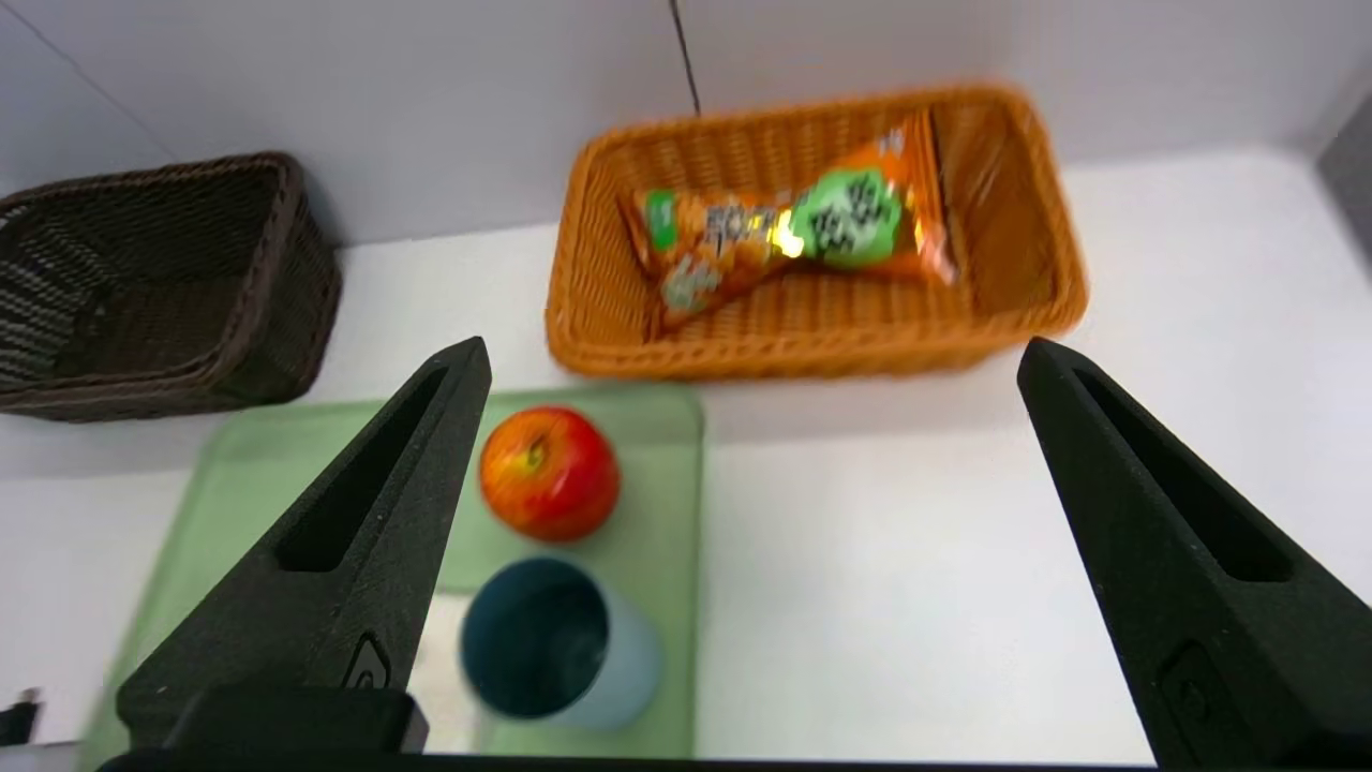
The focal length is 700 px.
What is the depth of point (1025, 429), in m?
0.41
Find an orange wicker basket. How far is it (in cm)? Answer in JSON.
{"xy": [716, 151], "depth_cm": 47.6}
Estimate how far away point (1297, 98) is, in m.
0.44
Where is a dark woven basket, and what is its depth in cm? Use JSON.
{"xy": [168, 269], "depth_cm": 60.2}
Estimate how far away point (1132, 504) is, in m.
0.08
